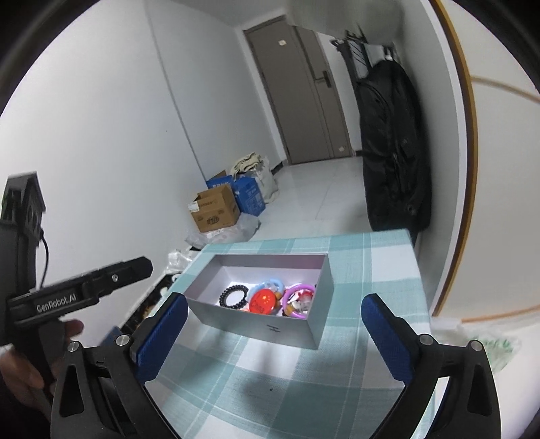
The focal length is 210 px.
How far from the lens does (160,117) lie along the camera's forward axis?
1032 millimetres

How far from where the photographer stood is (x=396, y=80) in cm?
28.5

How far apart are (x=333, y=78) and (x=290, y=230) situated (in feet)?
6.080

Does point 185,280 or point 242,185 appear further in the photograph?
point 242,185

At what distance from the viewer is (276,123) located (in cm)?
233.3

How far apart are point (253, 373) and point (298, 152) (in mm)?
2616

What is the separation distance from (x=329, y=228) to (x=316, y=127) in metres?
1.627

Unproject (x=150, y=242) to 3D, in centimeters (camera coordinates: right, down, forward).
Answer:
(-72.1, 4.9, 104.4)

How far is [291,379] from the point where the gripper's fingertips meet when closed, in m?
0.126

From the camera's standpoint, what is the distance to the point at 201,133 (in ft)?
4.552

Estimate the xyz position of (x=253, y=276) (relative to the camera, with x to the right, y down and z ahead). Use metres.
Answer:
(-0.035, 0.066, 0.319)

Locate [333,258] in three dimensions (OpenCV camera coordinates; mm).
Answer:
(93, 39, 326)

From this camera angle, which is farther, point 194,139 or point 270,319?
point 194,139

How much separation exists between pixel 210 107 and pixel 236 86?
1.880ft

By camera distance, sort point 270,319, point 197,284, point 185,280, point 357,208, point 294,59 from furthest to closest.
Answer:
point 294,59 > point 357,208 > point 185,280 > point 197,284 > point 270,319

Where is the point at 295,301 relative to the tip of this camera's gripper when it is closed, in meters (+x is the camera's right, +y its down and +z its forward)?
(0.024, 0.049, 0.125)

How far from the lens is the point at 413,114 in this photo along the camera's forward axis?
30.3 centimetres

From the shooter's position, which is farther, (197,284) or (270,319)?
(197,284)

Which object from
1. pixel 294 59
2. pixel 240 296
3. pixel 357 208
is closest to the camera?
pixel 240 296

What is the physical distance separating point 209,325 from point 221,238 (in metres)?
0.941

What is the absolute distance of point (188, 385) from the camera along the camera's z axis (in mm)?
191

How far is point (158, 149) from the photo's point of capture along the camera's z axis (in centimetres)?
106.6

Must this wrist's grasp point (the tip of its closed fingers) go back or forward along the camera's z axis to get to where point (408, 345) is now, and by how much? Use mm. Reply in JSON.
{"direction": "back", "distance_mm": 72}

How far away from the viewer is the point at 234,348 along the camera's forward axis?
0.762 feet

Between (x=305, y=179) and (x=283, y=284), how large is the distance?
1.817 m

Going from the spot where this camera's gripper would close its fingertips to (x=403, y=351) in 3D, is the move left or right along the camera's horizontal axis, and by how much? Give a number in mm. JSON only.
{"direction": "right", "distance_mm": 46}

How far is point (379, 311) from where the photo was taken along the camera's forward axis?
3.20 inches
